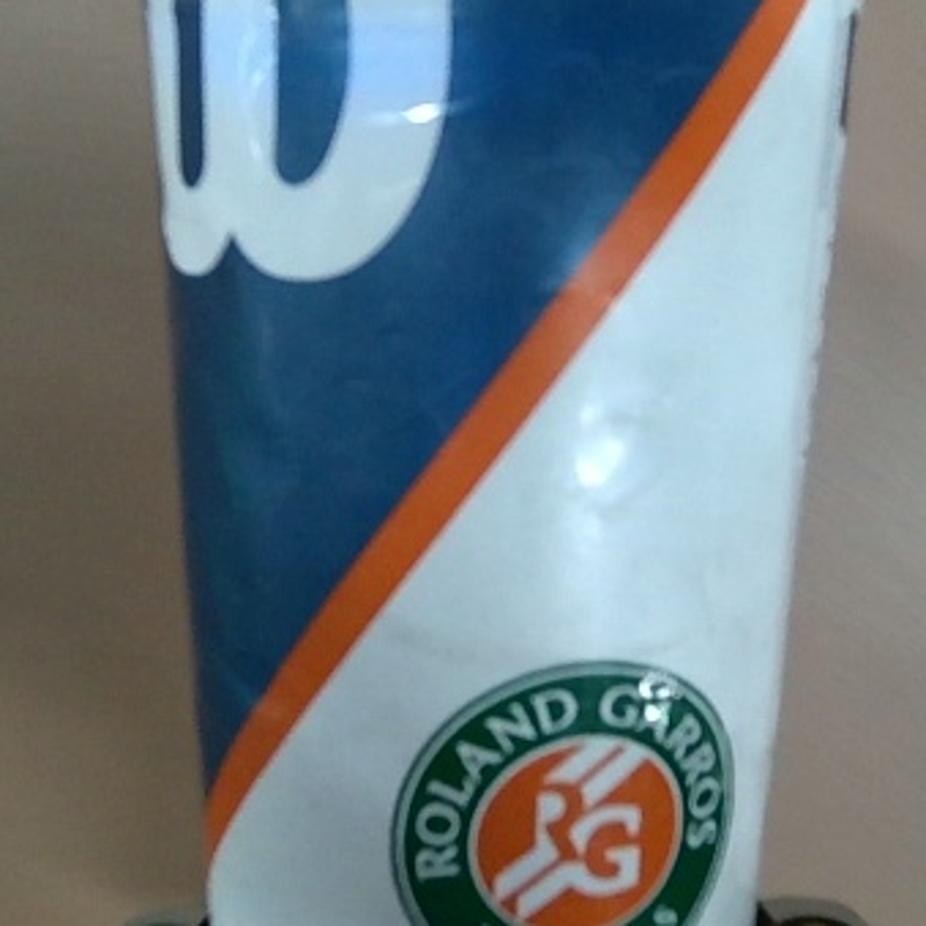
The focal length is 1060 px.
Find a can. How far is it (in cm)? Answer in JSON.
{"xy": [509, 479], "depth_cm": 8.2}
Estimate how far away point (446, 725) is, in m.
0.085
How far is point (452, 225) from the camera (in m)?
0.077
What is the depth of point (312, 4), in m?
0.075
